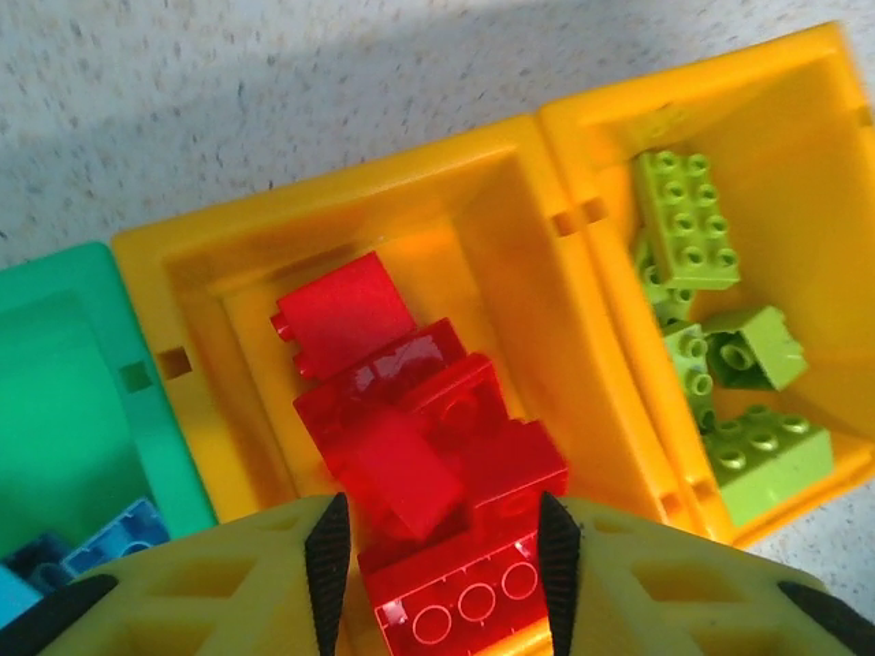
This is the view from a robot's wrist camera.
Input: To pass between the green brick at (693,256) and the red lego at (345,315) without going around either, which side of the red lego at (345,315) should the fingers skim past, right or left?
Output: right
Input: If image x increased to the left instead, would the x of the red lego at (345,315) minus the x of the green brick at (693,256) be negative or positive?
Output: positive
